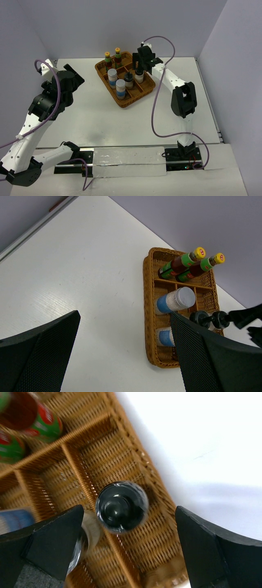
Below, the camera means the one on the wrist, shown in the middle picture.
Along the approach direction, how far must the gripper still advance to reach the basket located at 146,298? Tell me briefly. 9.9 in or so.
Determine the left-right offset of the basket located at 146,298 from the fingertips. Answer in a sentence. I'd say 2.2 in to the right.
